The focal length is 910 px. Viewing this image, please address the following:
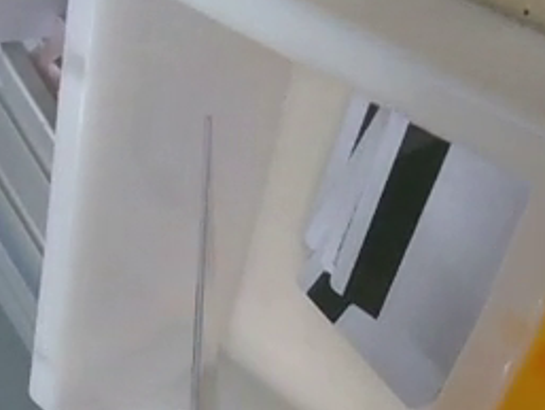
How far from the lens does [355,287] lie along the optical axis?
0.886 ft

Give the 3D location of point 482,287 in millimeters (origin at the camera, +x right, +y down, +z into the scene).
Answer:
(56, 22, 242)

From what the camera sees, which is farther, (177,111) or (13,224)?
(13,224)

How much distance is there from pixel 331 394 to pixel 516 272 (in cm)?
14.9

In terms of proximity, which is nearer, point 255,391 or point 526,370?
point 526,370

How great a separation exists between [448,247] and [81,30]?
110 mm

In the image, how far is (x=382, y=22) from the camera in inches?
7.38

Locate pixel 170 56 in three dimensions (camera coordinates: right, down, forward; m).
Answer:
(-0.024, -0.035, 0.219)

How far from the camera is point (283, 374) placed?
301 mm

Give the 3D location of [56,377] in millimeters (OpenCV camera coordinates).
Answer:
(-61, 48, 251)

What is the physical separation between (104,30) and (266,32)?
1.84 inches

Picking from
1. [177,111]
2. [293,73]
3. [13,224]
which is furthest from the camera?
[13,224]

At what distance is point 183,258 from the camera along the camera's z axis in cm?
26.8

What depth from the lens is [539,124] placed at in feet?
0.464

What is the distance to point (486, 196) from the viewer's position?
9.28 inches

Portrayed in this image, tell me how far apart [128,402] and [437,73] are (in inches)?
6.80

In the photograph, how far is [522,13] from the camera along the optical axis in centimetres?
22.1

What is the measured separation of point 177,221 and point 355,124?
0.057m

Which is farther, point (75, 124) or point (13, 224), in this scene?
point (13, 224)

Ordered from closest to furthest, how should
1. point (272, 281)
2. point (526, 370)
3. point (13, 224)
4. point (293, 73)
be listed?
point (526, 370) → point (293, 73) → point (272, 281) → point (13, 224)

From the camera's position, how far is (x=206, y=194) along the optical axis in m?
0.262

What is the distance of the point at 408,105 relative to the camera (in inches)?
6.11

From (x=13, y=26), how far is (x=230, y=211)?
0.415 ft
